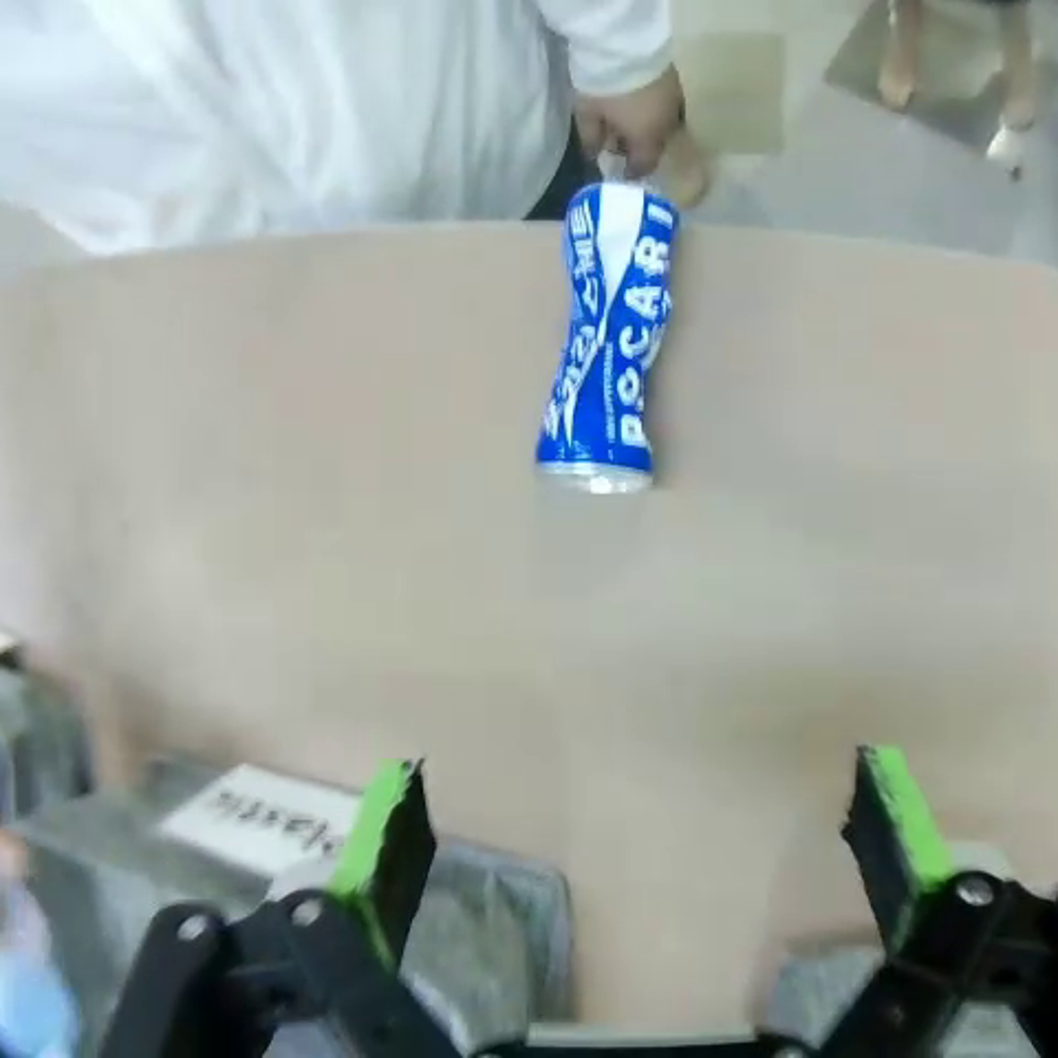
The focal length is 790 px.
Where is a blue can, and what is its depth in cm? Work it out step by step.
Location: (609, 336)
Opposite edges: (569, 317), (665, 327)
Size in pixels = sqrt((665 - 569)^2 + (327 - 317)^2) = 97 px
True size ≈ 4.2 cm
Depth = focal length * true size / size in pixels = 790 * 4.2 / 97 = 34.2 cm
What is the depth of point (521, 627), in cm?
36.5
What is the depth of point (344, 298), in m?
0.407
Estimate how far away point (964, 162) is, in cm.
113.6
